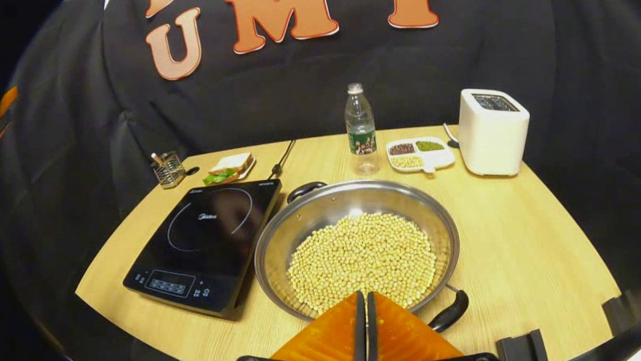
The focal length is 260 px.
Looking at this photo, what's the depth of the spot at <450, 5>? Close to 550 millimeters.
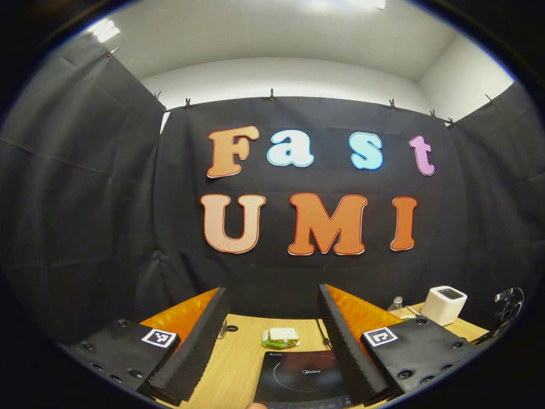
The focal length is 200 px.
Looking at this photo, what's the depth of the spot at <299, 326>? Close to 663 millimeters.
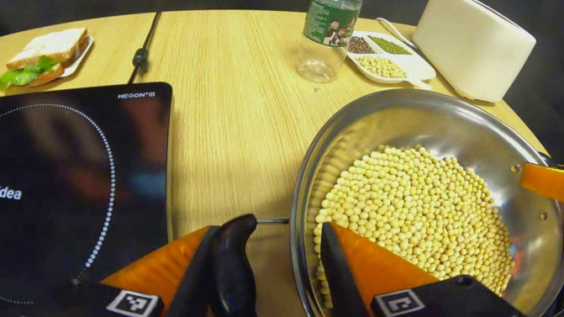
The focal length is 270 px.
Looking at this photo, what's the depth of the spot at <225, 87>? Close to 287 millimeters.
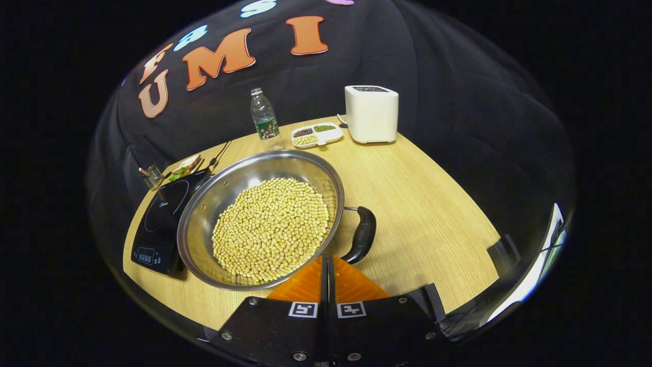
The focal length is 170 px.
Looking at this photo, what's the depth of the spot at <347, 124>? Close to 559 millimeters.
